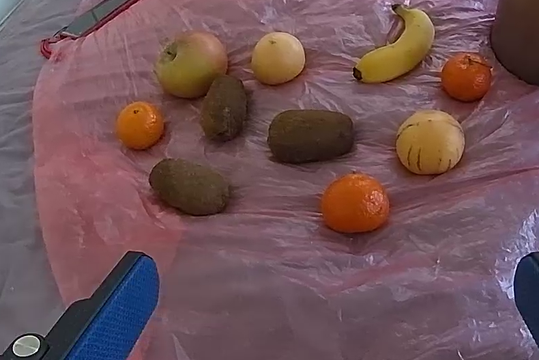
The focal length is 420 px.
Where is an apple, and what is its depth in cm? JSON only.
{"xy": [196, 56], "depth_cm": 38.7}
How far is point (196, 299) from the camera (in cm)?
23.6
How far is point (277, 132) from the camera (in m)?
0.326
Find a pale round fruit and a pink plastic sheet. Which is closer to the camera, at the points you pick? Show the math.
Pale round fruit: pixel (280, 53), depth: about 38.6 cm
Pink plastic sheet: pixel (287, 330), depth: about 22.0 cm
Compare the depths: 22.0 < 38.6
Closer to the camera: pink plastic sheet
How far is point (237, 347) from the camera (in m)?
0.214
